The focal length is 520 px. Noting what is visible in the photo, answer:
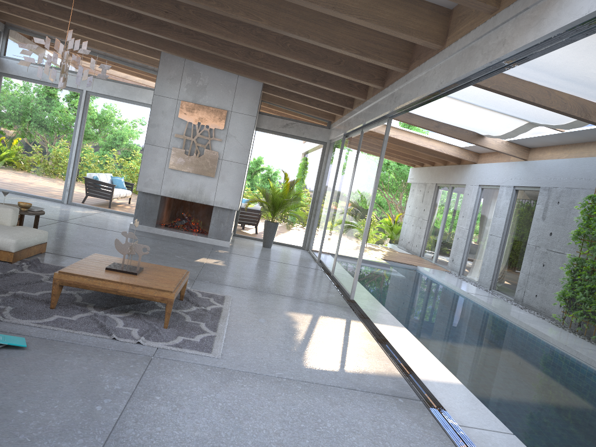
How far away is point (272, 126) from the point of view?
1237 centimetres

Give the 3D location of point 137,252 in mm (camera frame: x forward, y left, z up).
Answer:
(5059, 1572, -282)

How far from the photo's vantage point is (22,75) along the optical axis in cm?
1178

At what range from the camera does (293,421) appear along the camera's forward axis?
3.33 m

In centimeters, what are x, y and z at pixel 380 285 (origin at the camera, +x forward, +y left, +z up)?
(998, -159, -120)

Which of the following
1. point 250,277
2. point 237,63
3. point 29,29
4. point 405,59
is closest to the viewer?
point 405,59

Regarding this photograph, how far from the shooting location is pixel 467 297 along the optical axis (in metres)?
10.8

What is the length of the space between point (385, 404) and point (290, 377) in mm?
757

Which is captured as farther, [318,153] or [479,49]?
[318,153]

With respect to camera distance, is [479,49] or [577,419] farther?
[577,419]

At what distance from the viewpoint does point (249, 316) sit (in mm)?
5600

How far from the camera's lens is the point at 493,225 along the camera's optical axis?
1247cm

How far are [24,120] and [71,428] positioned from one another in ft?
36.4

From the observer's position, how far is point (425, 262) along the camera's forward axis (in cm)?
1563

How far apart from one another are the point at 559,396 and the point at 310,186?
8230 millimetres

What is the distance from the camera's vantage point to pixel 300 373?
421cm

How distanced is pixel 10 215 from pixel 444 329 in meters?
5.90

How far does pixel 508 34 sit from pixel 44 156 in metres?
11.1

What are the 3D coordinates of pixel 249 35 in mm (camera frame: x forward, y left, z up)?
(7256, 683, 2647)

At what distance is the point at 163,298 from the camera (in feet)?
15.0

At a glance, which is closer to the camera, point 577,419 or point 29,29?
point 577,419

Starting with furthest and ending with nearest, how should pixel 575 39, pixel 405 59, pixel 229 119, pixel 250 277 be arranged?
pixel 229 119 → pixel 250 277 → pixel 405 59 → pixel 575 39

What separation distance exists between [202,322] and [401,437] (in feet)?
7.59
